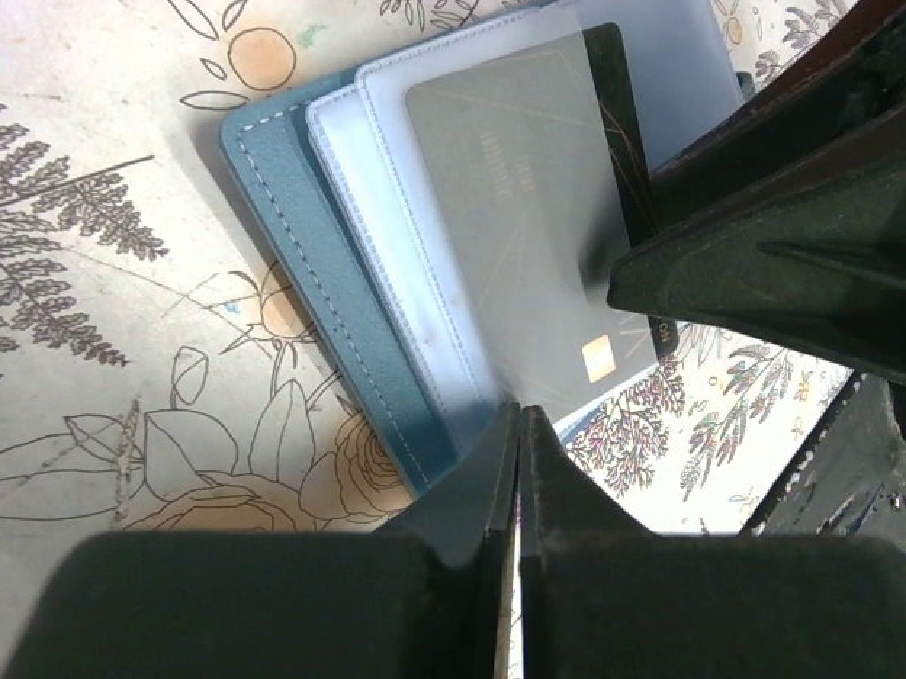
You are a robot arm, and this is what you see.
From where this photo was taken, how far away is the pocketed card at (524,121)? Close to 134 millimetres.
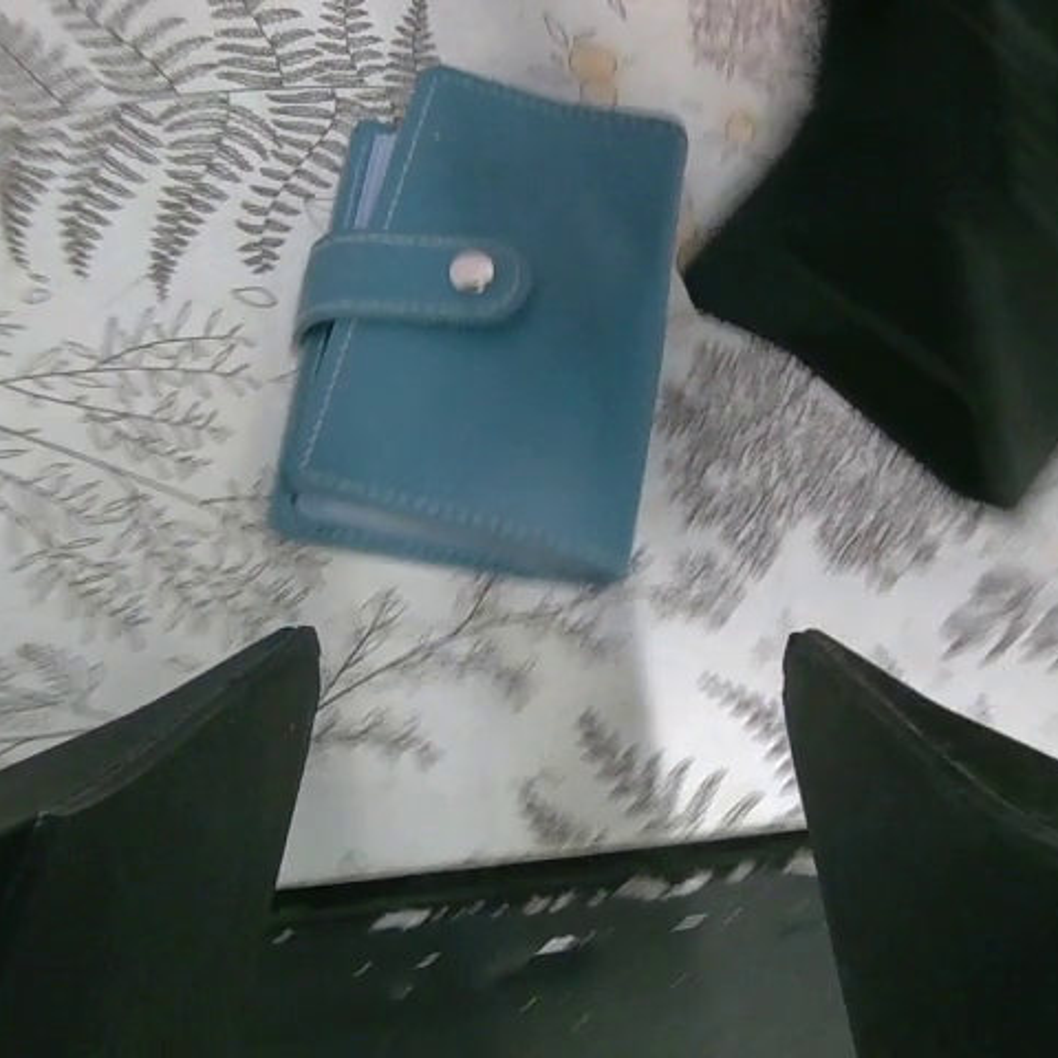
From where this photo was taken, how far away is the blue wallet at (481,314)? Close to 195 millimetres.
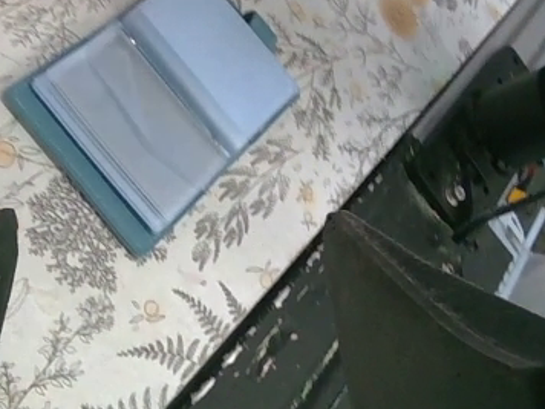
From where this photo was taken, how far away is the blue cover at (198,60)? Close to 367 millimetres.
